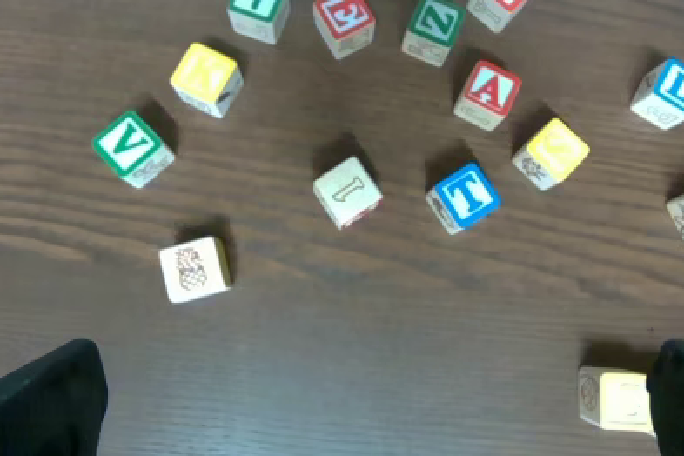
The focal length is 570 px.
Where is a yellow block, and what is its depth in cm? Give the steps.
Pixel: (204, 70)
Opposite edges: (191, 96), (214, 51)
Span in the image = √((214 - 191)² + (96 - 51)²) = 51 px
True span ≈ 3.1 cm
Depth = focal length × true span / span in the image = 570 × 3.1 / 51 = 34.6 cm
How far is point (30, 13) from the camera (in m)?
0.369
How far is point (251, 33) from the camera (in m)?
0.372
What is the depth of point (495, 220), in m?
0.363
